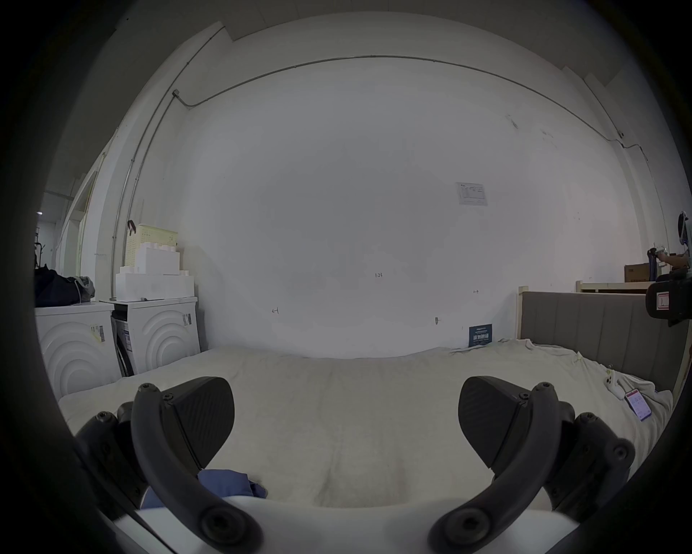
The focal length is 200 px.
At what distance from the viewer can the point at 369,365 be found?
941mm

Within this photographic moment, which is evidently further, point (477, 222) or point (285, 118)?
point (285, 118)

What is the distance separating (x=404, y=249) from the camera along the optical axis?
3.749ft

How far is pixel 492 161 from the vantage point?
3.543ft

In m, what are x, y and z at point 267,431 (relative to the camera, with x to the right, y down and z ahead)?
(-0.217, 0.420, 0.428)

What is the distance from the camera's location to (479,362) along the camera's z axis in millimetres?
780

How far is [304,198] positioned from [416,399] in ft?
3.992

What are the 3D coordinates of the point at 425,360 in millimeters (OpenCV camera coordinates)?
(397, 418, 923)

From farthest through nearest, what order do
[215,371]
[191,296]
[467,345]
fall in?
1. [191,296]
2. [467,345]
3. [215,371]

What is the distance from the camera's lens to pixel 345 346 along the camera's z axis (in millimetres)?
1151

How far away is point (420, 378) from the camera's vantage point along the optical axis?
73.8cm

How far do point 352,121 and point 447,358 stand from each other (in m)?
1.642

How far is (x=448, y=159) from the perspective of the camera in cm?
112.2

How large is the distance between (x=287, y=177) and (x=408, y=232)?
87.3 cm

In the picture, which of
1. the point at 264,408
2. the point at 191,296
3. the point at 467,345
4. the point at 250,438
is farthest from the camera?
the point at 191,296

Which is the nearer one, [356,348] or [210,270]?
[356,348]

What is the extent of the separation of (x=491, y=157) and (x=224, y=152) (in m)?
2.116

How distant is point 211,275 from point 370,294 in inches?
44.28

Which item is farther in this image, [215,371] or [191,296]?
[191,296]

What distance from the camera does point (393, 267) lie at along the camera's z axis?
1.145 m

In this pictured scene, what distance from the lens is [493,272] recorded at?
1.074 m

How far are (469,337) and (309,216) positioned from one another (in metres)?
1.240

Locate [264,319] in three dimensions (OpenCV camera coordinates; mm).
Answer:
(-523, 268, 1217)
